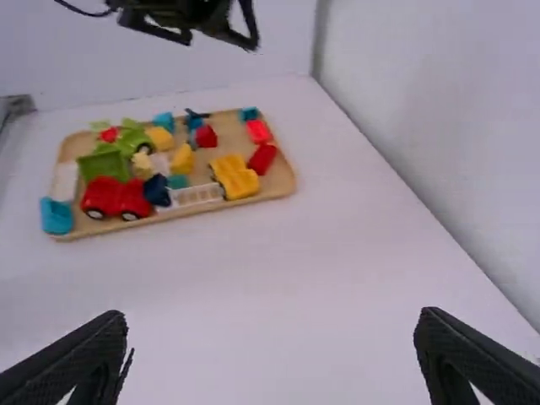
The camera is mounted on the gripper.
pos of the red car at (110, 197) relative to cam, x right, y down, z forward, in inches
(-8.9, -0.5, 18.3)
